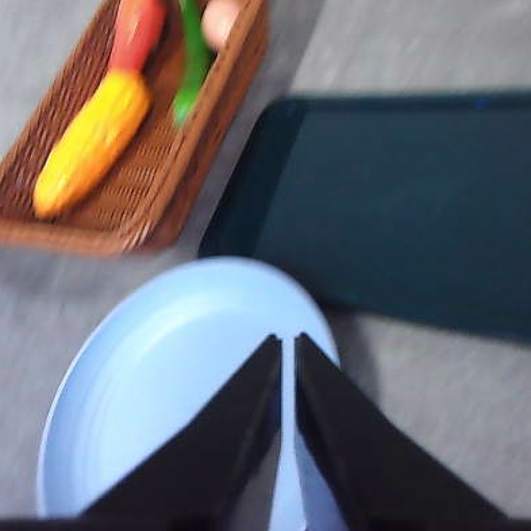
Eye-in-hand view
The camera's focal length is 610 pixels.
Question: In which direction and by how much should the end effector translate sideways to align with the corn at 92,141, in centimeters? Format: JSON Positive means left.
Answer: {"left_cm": 15}

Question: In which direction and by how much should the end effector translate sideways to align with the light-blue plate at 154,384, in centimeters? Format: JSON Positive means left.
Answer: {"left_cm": 8}

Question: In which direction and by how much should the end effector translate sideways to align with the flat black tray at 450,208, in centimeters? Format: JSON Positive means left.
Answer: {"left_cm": -10}

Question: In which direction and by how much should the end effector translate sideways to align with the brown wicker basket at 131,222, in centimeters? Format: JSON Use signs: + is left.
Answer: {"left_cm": 10}

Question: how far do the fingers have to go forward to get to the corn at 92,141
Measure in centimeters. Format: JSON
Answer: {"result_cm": 37}

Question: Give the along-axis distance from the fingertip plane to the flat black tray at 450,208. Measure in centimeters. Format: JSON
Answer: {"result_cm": 22}

